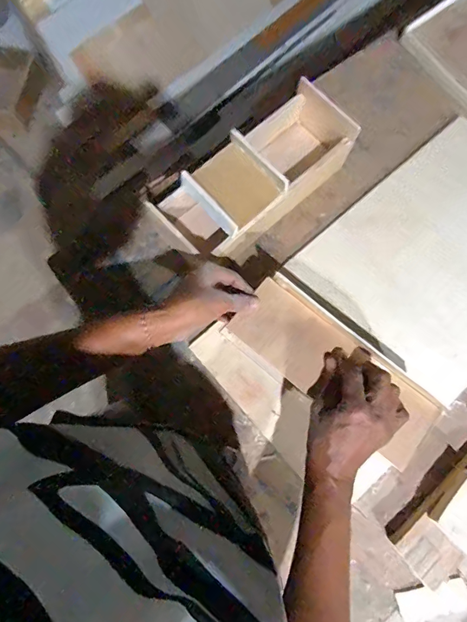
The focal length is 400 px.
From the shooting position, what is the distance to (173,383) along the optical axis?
0.47 metres

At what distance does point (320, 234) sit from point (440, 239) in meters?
0.16

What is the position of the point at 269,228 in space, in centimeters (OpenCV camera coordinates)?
(4.7, -10.7, 52.0)

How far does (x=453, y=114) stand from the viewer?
1.873ft

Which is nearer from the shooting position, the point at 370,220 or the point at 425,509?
the point at 425,509

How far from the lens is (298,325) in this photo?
1.402 feet

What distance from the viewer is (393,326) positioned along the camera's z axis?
20.40 inches

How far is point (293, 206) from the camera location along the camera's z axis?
52.9cm

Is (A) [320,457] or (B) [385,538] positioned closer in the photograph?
(A) [320,457]

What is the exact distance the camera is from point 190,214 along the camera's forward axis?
518 mm

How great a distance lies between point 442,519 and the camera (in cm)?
42.1

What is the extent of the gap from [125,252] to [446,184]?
1.416ft

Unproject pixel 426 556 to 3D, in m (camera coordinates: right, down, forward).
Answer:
(0.205, 0.262, 0.428)

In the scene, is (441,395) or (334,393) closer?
(334,393)

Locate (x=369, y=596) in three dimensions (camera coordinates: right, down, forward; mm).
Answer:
(145, 306, 430)

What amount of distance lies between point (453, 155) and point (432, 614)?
0.55m

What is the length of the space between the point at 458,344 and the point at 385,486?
0.644ft

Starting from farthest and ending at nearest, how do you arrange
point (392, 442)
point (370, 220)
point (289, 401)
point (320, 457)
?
point (370, 220) > point (289, 401) > point (392, 442) > point (320, 457)

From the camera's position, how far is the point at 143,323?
0.37 meters

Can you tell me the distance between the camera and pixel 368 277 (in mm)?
529

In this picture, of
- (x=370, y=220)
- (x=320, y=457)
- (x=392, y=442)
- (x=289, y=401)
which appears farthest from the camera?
(x=370, y=220)

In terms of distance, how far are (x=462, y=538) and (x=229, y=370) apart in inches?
11.86
